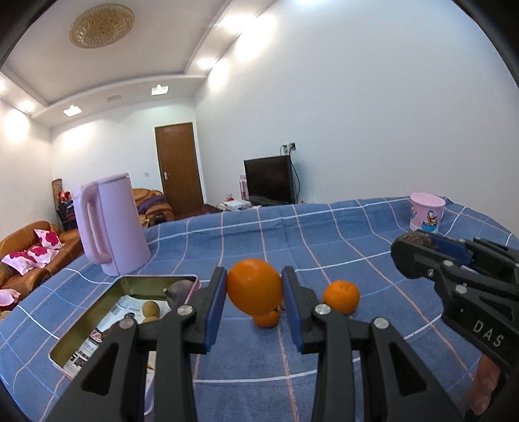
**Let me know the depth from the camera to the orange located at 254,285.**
0.4 feet

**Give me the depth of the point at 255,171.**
6.8 feet

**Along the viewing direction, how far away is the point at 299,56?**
4.1 feet

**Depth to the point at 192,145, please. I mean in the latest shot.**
13.5 feet

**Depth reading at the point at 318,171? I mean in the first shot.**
5.0 feet

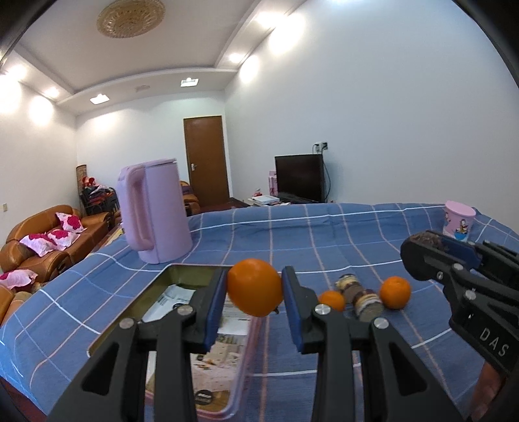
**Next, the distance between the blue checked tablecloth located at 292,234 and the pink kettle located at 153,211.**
1.0 feet

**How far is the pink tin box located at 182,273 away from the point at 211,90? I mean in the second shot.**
15.7 feet

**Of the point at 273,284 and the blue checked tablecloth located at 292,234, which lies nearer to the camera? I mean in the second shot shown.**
the point at 273,284

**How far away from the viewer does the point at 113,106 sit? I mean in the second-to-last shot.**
9.6 feet

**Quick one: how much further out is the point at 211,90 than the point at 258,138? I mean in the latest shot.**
3.2 feet

